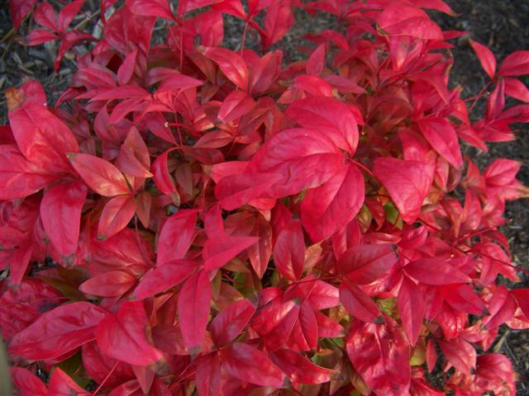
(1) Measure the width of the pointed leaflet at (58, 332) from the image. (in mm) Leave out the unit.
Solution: 27
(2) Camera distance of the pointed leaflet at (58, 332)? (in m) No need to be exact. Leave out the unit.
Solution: 0.43
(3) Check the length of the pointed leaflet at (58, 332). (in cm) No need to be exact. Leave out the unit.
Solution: 6
